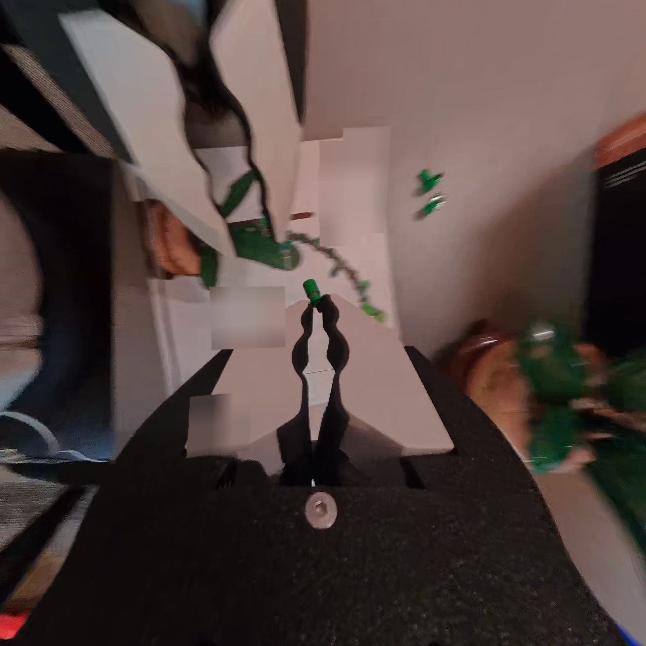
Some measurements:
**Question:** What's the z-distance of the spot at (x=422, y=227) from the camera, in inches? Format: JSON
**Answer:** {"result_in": 8}

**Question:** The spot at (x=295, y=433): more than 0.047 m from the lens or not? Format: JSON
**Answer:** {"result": true}

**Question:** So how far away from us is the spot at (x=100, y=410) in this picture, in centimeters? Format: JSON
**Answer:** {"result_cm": 31}

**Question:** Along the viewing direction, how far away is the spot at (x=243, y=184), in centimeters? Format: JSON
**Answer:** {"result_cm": 20}

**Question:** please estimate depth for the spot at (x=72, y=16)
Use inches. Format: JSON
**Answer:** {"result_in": 3}

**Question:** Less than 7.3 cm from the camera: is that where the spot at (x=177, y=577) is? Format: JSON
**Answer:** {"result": true}

